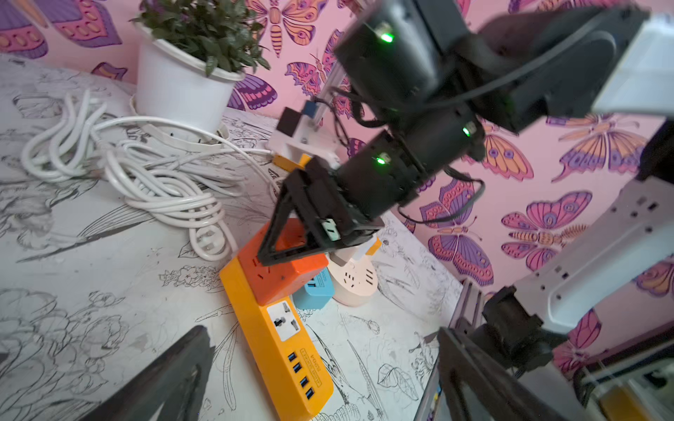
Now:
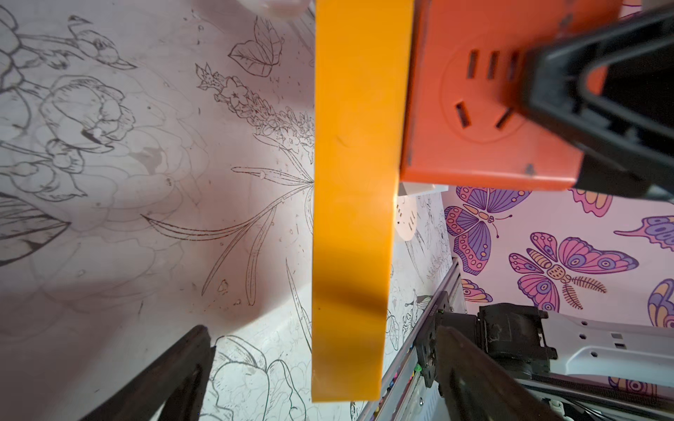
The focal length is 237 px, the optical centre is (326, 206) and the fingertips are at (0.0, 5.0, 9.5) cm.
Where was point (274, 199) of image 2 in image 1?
[233, 325]
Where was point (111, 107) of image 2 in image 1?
[114, 326]
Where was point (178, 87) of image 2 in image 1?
[150, 293]
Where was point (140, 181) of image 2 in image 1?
[136, 358]
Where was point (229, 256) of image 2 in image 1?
[206, 380]
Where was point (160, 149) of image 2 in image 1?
[145, 333]
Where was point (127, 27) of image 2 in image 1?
[117, 280]
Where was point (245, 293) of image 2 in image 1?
[226, 402]
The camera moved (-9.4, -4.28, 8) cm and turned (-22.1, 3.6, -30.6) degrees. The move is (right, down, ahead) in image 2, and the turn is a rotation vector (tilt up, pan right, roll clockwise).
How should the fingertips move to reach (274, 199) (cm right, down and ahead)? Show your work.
Same point in image 1: (233, 325)
Lens distortion: small
Corrected for the turn = (233, 325) rotated by (22.1, -3.6, 30.6) degrees = (200, 168)
Parallax in x = 200 - 274 = -74 px
Pixels from centre = 200 - 326 = -126 px
Depth = (focal length × move right - pixels from centre × move ahead) / parallax = (237 × (-9.4) - (-126) × 8) / (-74) = (-2227.8 - (-1008)) / (-74) = -1219.8 / (-74) = 16.5 cm
Right of the camera = (x - centre x) × depth / focal length = (274 - 326) × 16.5 / 237 = -3.6 cm
Down from the camera = (y - centre y) × depth / focal length = (199 - 206) × 16.5 / 237 = -0.5 cm
Offset = (right, down, depth) - fingertips = (-3.6, -0.5, 16.5) - (0.0, 5.0, 9.5) = (-3.6, -5.5, 7.0) cm
If I closed now, would that point be between the fingertips? no
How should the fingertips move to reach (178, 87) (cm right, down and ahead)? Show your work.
Same point in image 1: (150, 293)
Lens distortion: small
Corrected for the turn = (150, 293) rotated by (22.1, -3.6, 30.6) degrees = (127, 94)
Parallax in x = 127 - 178 = -51 px
Pixels from centre = 127 - 326 = -199 px
Depth = (focal length × move right - pixels from centre × move ahead) / parallax = (237 × (-9.4) - (-199) × 8) / (-51) = (-2227.8 - (-1592)) / (-51) = -635.8 / (-51) = 12.5 cm
Right of the camera ≈ -7.8 cm
Down from the camera ≈ -5.9 cm
Offset = (right, down, depth) - fingertips = (-7.8, -5.9, 12.5) - (0.0, 5.0, 9.5) = (-7.8, -10.9, 3.0) cm
If I closed now, would that point be between the fingertips? no
